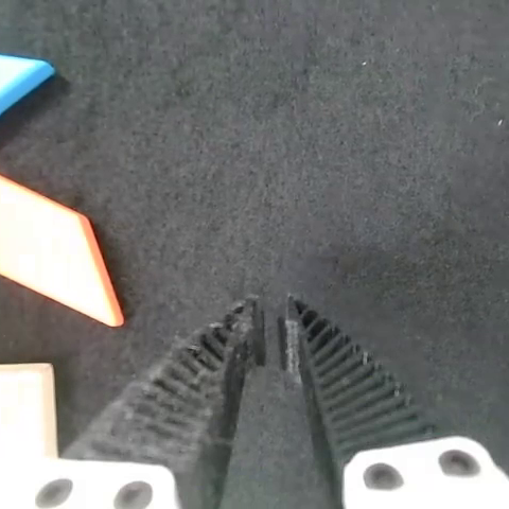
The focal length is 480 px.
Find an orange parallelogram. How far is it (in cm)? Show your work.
Location: (27, 238)
Opposite edges: (24, 286), (62, 206)
Size in pixels = sqrt((62 - 24)^2 + (286 - 206)^2) = 89 px
True size: about 2.6 cm
Distance = focal length * true size / size in pixels = 480 * 2.6 / 89 = 14.0 cm
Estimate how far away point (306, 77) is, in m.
0.155
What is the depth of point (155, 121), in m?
0.153
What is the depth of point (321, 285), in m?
0.157
